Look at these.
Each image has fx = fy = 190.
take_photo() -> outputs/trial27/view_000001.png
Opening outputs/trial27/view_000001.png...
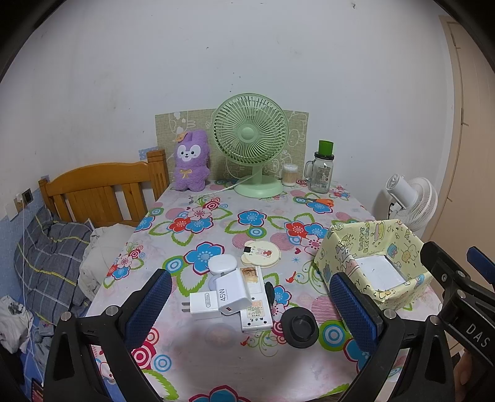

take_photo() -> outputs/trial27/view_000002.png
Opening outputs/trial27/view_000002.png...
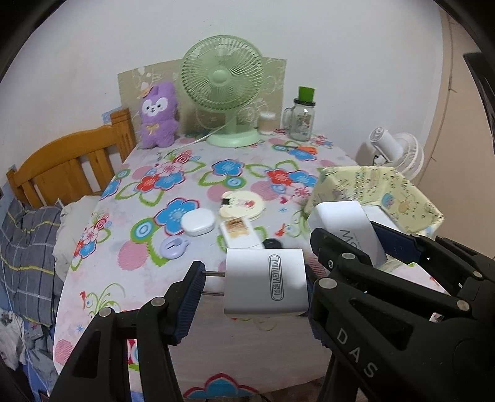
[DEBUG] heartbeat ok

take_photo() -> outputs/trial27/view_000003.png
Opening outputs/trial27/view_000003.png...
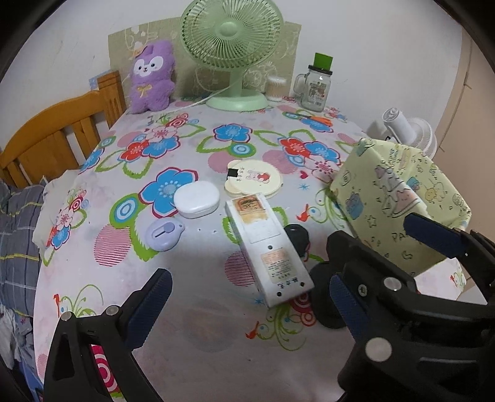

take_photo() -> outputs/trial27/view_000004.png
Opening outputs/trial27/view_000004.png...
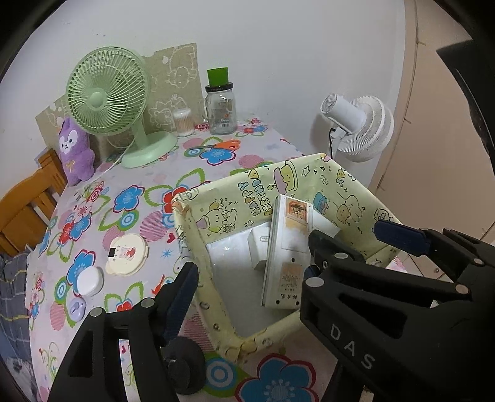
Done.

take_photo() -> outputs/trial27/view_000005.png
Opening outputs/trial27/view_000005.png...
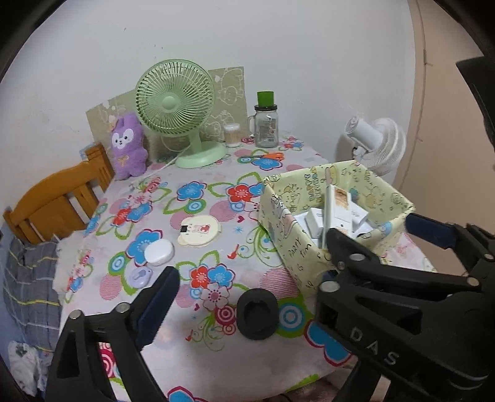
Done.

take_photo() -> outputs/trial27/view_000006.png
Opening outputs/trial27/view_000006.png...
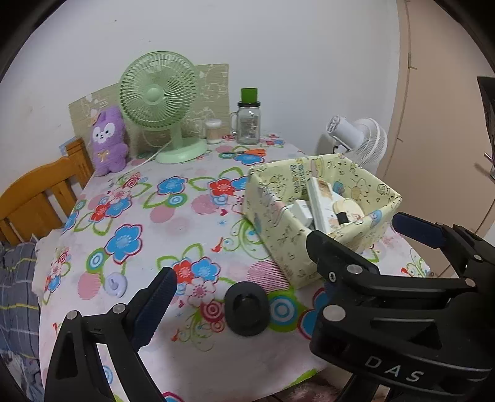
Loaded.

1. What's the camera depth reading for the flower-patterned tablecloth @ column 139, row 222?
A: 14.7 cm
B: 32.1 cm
B
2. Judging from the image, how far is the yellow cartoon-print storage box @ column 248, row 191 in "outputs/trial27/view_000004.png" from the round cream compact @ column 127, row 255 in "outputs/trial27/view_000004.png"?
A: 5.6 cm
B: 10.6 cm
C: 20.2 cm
C
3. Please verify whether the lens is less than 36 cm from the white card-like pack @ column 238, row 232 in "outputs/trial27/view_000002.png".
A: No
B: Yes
B
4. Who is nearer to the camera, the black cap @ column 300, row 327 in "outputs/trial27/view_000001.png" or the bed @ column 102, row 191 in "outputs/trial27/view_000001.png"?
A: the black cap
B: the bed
A
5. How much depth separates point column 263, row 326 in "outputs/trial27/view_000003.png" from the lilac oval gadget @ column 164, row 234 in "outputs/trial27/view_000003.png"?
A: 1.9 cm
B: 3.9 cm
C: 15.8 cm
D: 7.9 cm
B
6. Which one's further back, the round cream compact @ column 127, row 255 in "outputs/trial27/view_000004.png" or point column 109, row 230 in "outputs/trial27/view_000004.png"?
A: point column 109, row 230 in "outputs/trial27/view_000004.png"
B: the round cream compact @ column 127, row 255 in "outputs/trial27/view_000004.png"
A
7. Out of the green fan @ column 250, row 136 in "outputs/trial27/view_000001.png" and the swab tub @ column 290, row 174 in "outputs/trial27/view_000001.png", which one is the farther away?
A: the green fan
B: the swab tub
B
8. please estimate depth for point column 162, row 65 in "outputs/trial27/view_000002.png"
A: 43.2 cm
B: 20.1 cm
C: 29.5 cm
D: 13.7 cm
A
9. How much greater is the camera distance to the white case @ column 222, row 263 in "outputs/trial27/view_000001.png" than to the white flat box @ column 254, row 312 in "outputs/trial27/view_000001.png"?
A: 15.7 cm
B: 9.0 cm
B
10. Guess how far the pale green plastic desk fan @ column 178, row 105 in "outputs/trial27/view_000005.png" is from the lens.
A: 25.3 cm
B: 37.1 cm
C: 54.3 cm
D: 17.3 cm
B
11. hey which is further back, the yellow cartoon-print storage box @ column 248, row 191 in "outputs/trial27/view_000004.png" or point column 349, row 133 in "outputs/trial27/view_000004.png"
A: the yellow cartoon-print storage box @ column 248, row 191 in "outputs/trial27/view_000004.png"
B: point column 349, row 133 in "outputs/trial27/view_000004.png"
B
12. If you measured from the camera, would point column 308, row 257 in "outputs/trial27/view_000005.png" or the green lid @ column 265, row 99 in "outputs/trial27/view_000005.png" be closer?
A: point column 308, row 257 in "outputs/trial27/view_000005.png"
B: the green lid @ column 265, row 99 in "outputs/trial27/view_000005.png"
A
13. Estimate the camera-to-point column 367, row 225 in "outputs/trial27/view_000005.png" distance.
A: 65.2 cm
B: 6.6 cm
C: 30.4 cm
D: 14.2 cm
C
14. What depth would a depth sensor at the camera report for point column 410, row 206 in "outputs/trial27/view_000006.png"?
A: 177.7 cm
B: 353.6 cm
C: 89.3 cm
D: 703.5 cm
C
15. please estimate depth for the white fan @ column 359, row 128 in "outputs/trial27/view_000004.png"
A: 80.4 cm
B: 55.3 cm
B
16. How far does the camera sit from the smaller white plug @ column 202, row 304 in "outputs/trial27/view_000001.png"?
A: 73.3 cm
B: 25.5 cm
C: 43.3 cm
B
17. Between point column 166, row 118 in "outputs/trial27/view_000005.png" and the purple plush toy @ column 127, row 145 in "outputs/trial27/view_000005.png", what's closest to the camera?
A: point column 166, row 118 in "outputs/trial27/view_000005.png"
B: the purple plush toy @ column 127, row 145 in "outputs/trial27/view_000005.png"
A
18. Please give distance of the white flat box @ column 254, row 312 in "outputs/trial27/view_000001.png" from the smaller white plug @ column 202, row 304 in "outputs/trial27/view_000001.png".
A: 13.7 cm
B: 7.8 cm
B
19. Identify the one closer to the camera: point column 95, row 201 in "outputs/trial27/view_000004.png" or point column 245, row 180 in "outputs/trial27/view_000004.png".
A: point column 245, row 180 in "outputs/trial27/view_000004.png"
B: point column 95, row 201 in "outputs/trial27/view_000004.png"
A
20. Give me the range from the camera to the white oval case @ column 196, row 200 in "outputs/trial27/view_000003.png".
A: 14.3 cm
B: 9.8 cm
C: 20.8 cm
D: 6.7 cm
C
